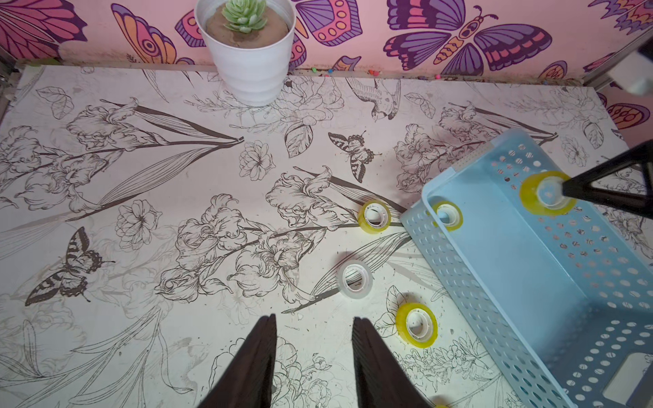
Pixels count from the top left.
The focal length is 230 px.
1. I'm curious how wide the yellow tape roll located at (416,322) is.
Around 52 mm
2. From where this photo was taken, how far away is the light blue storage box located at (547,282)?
Around 344 mm
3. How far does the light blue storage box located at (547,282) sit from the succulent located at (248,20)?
Around 551 mm
